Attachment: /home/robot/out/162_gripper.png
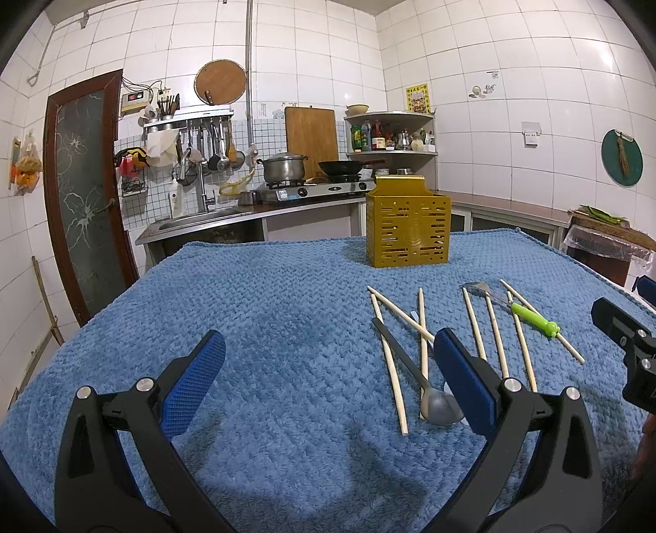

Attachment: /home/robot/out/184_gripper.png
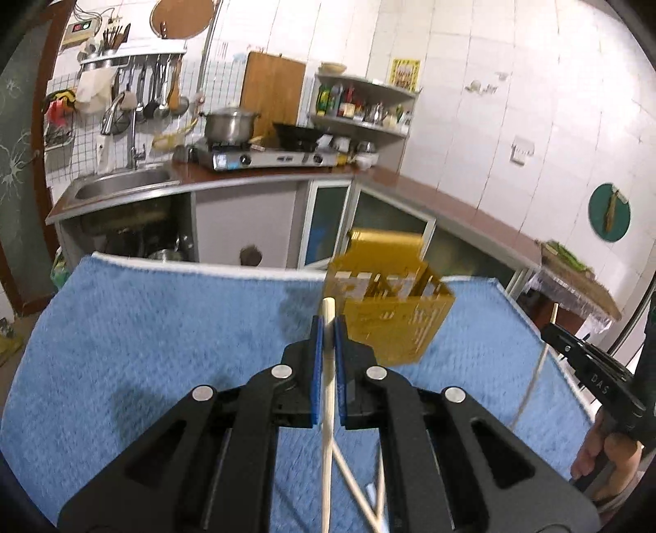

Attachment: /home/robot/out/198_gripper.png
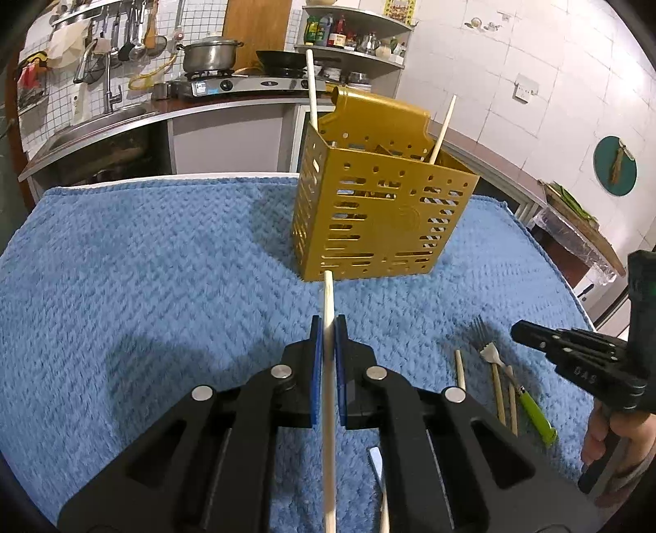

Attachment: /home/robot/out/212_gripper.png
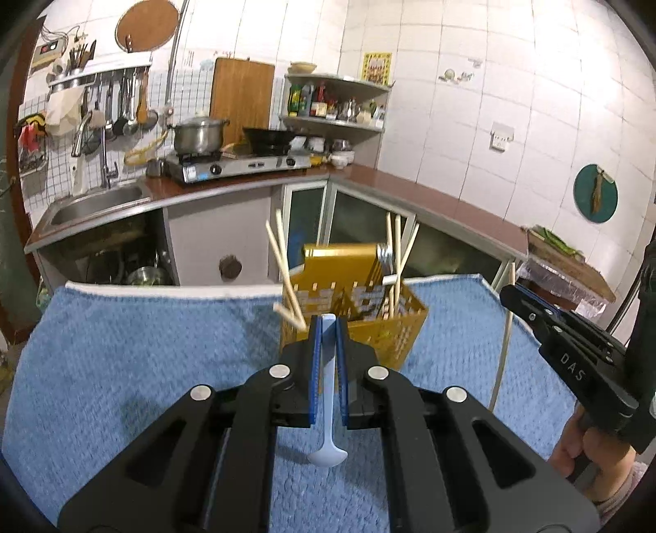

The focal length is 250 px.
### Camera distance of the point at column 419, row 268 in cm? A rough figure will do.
122

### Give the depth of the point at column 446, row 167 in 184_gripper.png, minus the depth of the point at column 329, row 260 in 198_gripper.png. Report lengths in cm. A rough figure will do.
129

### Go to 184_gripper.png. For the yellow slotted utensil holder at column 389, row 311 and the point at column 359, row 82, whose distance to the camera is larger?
point at column 359, row 82

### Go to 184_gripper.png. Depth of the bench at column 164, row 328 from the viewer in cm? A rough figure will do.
30

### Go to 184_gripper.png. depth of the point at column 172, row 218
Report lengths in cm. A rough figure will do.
92

